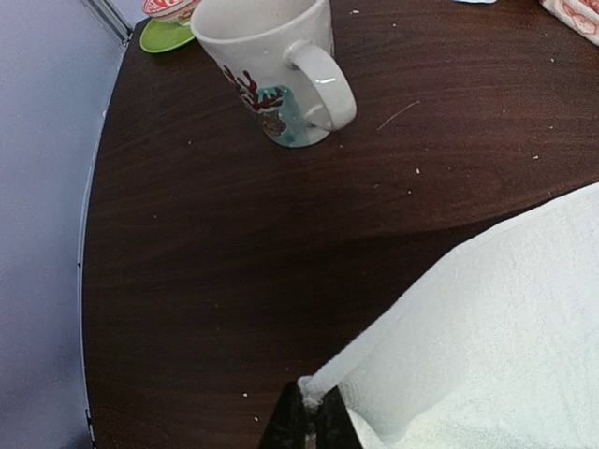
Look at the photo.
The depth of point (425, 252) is 23.5 centimeters.
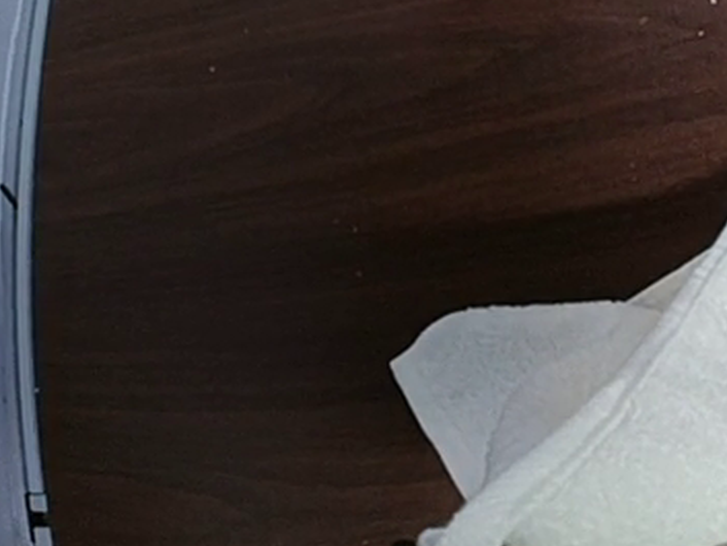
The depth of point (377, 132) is 31.3 centimeters.
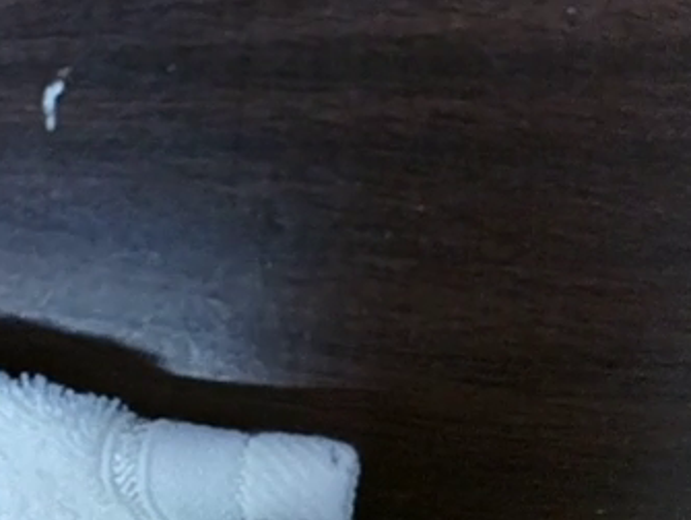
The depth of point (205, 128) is 8.5 centimeters.
